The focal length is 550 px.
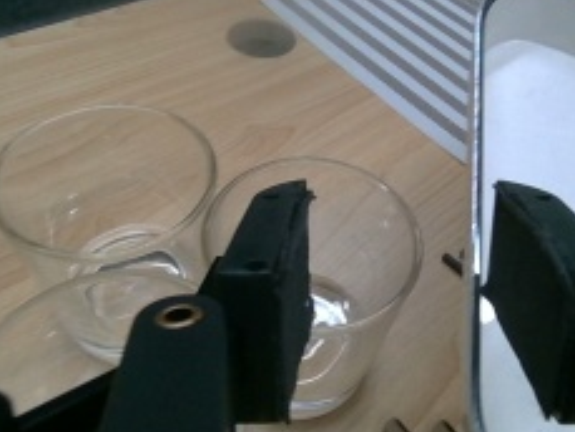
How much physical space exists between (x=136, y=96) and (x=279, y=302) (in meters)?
0.299

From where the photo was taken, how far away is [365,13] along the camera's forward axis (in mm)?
431

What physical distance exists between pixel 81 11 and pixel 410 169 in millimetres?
1412

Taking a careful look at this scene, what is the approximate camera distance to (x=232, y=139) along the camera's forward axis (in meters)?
0.330

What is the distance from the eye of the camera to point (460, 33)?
1.396 ft

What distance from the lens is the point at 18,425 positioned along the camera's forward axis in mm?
64

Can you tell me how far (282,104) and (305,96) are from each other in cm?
1.8

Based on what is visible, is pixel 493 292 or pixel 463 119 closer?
pixel 493 292

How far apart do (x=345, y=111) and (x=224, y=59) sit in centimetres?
9.4

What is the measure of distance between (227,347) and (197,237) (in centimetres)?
12.4

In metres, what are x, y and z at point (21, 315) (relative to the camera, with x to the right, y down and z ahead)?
(-0.073, 0.027, 0.160)

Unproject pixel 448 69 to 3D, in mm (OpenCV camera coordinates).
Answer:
(120, -109, 392)

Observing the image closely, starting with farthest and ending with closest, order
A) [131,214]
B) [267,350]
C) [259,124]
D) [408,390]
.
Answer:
[259,124], [131,214], [408,390], [267,350]

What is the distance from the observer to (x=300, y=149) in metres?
0.327

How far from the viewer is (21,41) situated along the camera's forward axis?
0.373 meters

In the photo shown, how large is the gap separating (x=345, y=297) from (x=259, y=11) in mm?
266

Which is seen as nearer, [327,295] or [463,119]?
[327,295]

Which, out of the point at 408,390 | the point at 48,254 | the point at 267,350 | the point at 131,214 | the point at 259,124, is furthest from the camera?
the point at 259,124

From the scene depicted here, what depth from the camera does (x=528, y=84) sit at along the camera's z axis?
0.523 feet

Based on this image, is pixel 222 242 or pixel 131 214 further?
pixel 131 214

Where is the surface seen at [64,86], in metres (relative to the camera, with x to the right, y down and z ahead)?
(-0.135, -0.080, 0.348)

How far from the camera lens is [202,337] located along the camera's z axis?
67mm

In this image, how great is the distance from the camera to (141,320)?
0.071 metres
